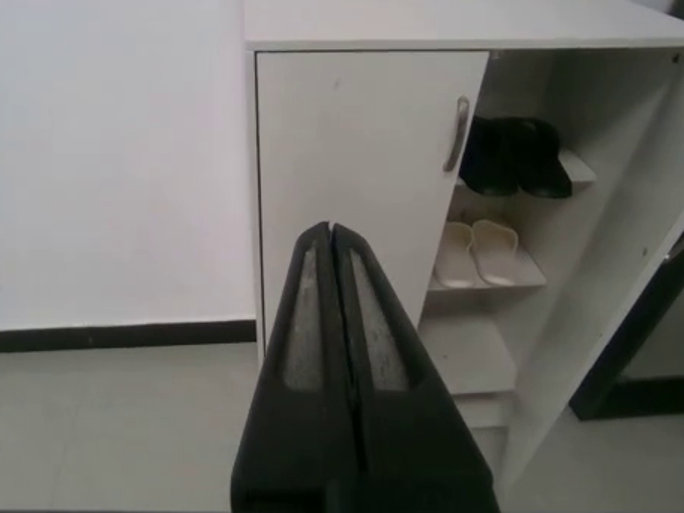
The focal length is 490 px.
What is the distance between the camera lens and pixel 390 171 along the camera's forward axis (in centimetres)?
55.7

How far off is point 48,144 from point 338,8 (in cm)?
49.8

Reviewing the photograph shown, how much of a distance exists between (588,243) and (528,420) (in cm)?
36.0

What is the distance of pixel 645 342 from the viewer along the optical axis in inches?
33.73

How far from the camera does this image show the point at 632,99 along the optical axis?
0.62 meters

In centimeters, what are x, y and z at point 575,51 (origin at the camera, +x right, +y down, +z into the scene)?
(32.6, -28.9, 72.8)

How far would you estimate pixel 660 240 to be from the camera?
1.948 ft

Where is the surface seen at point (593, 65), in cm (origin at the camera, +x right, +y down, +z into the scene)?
(33.3, -25.6, 69.3)

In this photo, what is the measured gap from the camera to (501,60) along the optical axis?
768mm

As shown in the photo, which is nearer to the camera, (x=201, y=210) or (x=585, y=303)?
(x=585, y=303)

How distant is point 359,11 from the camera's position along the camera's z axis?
0.54 m

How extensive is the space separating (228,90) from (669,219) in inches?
23.21

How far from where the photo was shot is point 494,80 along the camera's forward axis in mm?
788

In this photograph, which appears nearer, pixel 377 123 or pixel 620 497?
pixel 377 123

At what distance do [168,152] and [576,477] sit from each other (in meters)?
0.93

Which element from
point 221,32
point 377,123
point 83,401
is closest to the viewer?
point 377,123

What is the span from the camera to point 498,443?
0.96 meters

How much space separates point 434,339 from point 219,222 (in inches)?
18.13

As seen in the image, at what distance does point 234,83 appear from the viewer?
28.31 inches

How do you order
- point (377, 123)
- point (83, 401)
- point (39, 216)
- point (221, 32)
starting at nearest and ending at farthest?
point (377, 123) < point (221, 32) < point (39, 216) < point (83, 401)

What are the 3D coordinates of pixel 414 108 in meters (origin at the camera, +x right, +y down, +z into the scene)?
(0.073, -0.152, 0.515)

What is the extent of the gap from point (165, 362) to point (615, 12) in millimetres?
950

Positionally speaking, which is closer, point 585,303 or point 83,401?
point 585,303
